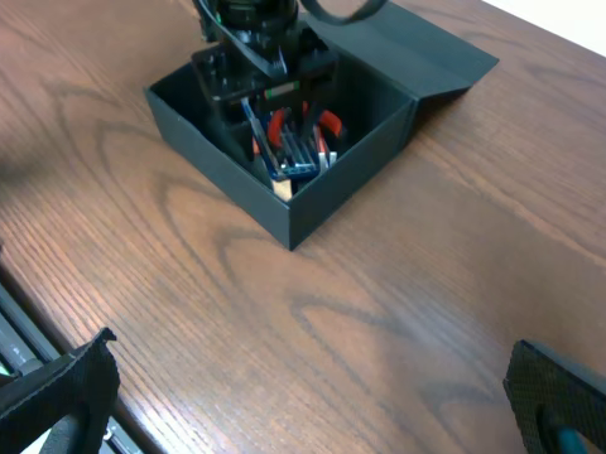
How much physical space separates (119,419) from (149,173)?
241 millimetres

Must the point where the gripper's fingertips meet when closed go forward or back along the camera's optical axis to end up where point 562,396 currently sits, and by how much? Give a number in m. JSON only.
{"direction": "back", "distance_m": 0.021}

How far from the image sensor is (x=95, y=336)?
351mm

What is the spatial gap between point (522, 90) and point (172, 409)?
0.55m

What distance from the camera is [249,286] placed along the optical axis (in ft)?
1.24

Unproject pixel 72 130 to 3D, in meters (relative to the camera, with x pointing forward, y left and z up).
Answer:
(0.467, 0.263, 0.110)

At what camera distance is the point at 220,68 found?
32.1 centimetres

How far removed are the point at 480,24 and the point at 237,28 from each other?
480 millimetres

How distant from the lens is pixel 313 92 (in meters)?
0.33

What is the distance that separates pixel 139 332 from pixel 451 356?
0.888 ft

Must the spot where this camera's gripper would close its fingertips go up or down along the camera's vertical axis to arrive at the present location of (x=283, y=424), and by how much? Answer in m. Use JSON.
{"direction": "down", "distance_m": 0.121}

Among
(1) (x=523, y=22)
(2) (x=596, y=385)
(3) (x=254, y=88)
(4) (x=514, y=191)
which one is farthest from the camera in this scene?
(1) (x=523, y=22)

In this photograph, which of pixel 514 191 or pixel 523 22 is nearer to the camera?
pixel 514 191

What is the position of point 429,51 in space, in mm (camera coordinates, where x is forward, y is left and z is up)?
(565, -177, 246)

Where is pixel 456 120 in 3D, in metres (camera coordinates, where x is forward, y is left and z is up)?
(0.499, -0.189, 0.131)

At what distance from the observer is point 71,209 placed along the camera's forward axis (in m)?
0.41

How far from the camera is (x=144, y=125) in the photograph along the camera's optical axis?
475mm

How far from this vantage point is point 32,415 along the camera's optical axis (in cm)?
7.0

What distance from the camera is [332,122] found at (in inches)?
16.33

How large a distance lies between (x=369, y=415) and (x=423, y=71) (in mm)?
426

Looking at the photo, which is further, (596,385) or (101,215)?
(101,215)

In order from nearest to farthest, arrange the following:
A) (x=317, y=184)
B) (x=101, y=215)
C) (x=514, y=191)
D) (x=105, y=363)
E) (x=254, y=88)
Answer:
(x=105, y=363) < (x=254, y=88) < (x=317, y=184) < (x=101, y=215) < (x=514, y=191)

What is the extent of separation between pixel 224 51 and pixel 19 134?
29.3 centimetres

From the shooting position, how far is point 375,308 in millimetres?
373

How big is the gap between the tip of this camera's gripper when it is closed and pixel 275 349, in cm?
26.6

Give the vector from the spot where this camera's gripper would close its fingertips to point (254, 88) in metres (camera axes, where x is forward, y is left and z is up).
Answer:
(0.209, 0.037, 0.137)

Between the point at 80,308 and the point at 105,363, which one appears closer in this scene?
the point at 105,363
